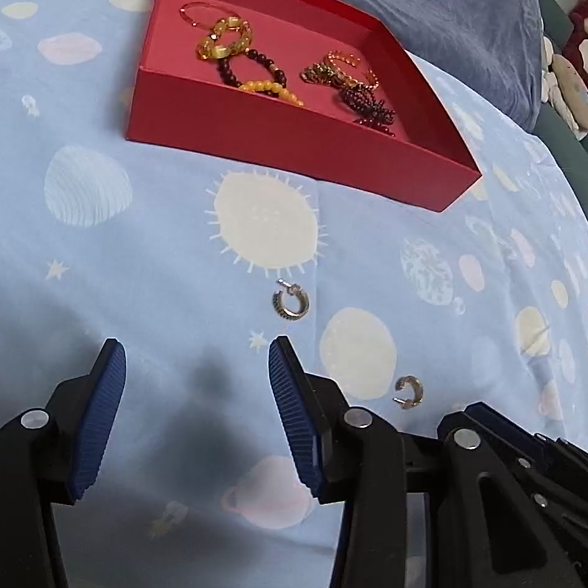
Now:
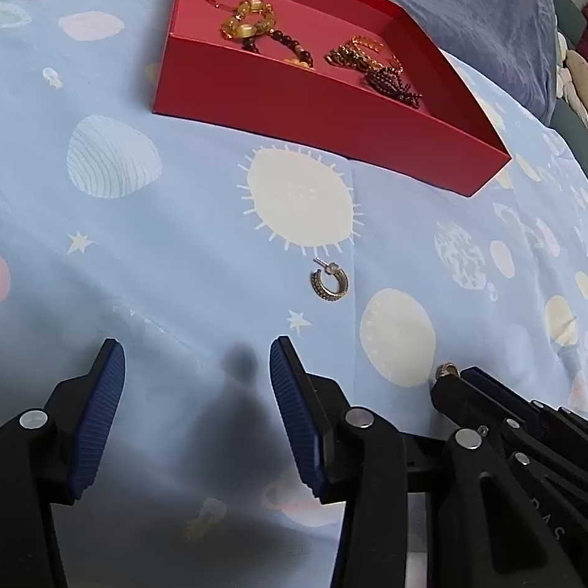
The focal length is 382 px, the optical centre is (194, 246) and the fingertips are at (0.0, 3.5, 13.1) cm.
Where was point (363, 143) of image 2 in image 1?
[331, 165]
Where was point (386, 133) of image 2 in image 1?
[355, 156]
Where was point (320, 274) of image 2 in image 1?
[282, 295]
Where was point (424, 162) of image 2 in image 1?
[393, 180]
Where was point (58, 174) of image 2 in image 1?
[35, 203]
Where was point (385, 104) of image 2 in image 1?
[355, 131]
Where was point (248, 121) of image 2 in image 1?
[218, 147]
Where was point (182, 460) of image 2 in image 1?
[145, 467]
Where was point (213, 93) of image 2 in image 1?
[183, 122]
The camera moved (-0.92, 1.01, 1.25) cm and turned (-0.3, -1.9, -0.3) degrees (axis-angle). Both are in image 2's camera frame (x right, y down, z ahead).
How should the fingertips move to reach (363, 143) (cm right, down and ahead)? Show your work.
Same point in image 1: (331, 165)
Lens distortion: too large to triangulate
Depth ≈ 20.1 cm
Right of the camera ≈ 9.8 cm
Down from the camera ≈ -6.0 cm
Offset = (right, down, depth) − fingertips = (9.8, -6.0, 20.1) − (0.0, 3.5, 13.1) = (9.8, -9.5, 7.0) cm
Between the fingers? no
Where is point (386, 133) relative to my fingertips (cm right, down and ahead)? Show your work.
Same point in image 1: (355, 156)
Lens distortion: too large to triangulate
Depth ≈ 19.2 cm
Right of the camera ≈ 11.0 cm
Down from the camera ≈ -6.5 cm
Offset = (right, down, depth) − fingertips = (11.0, -6.5, 19.2) − (0.0, 3.5, 13.1) = (11.0, -10.0, 6.1) cm
Between the fingers? no
